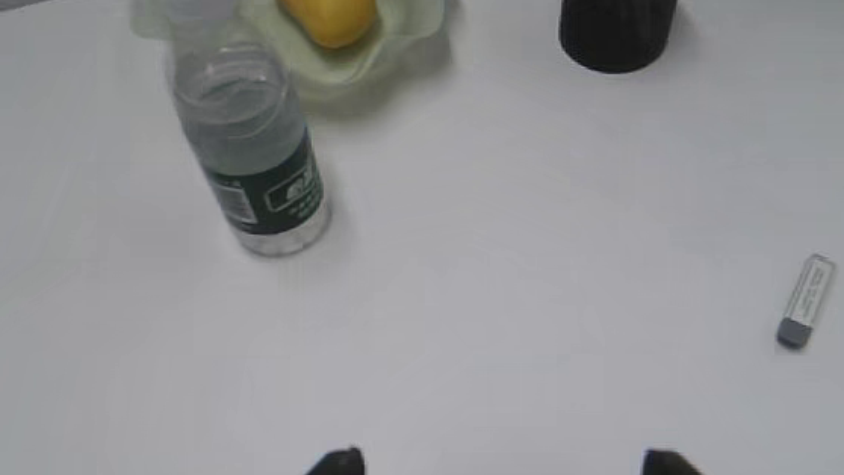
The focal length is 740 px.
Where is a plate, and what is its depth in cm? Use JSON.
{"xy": [397, 43], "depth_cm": 47.5}
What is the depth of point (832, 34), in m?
0.531
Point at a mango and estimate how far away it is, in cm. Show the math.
Pixel: (321, 2)
Edges: (282, 9), (375, 9)
Size in pixels = 375 − 282 = 93 px
Physical size ≈ 6.6 cm
Distance = focal length × physical size / size in pixels = 740 × 6.6 / 93 = 52.5 cm
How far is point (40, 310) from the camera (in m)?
0.420
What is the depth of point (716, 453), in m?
0.380
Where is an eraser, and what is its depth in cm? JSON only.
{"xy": [806, 298], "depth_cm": 41.4}
